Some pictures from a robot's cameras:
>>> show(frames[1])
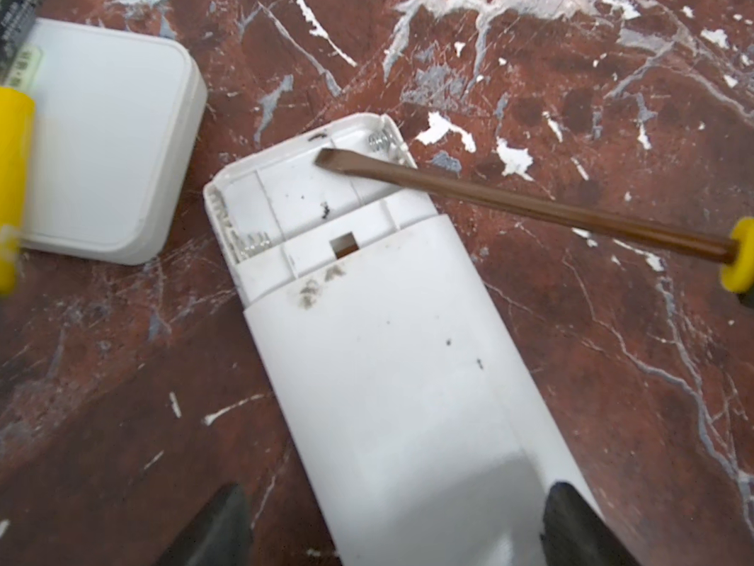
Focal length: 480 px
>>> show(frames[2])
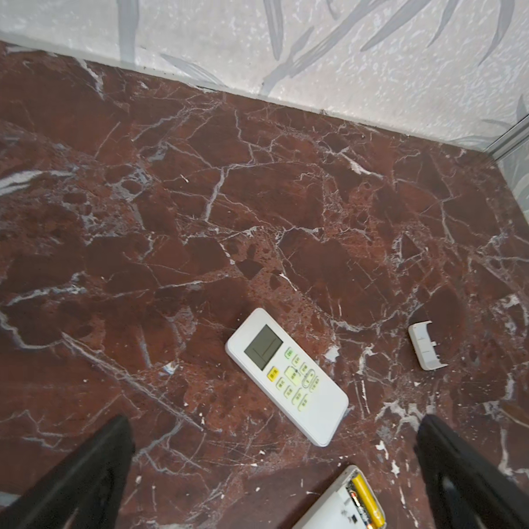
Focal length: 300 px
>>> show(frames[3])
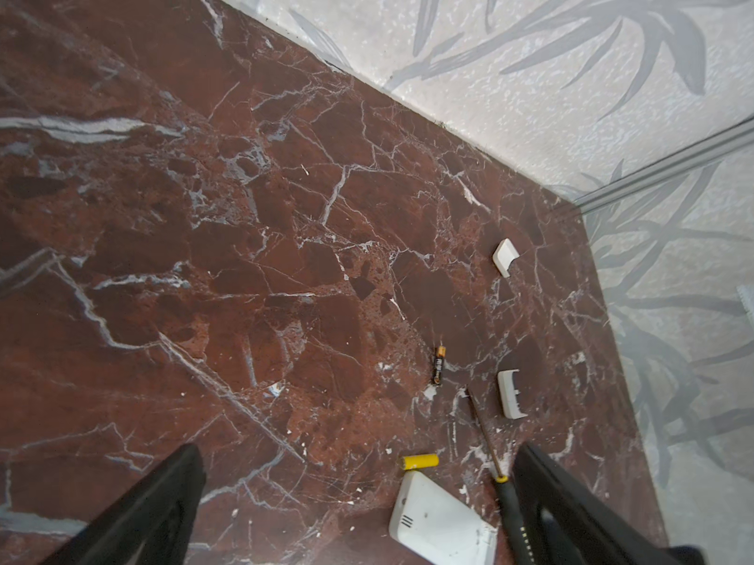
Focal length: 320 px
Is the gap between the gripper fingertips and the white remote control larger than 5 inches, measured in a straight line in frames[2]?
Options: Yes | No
Yes
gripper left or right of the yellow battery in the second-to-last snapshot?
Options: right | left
left
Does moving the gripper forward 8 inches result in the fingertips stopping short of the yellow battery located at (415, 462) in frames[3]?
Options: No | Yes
No
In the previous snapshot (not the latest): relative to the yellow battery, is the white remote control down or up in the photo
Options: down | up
up
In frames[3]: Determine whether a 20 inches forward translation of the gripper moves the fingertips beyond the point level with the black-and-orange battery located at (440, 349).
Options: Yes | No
Yes
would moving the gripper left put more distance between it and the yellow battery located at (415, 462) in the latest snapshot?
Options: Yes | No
Yes
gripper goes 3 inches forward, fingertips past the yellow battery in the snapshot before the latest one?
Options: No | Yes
No
